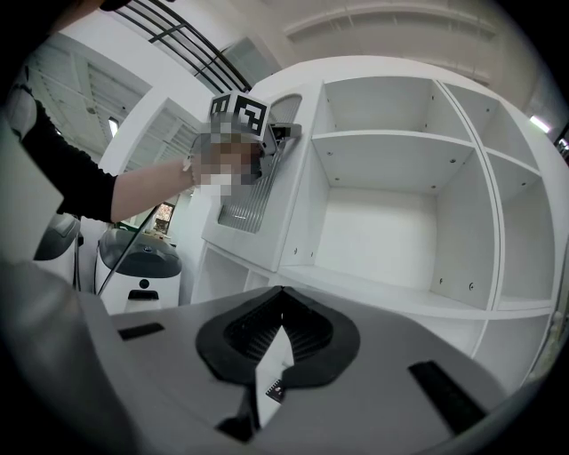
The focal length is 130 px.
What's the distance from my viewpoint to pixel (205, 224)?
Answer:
40.0 cm
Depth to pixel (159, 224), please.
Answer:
448.1 cm
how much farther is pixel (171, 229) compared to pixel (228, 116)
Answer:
453.4 cm
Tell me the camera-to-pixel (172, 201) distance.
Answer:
503.0 cm
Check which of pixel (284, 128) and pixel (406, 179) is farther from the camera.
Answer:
pixel (406, 179)
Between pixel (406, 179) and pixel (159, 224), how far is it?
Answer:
700.8 cm
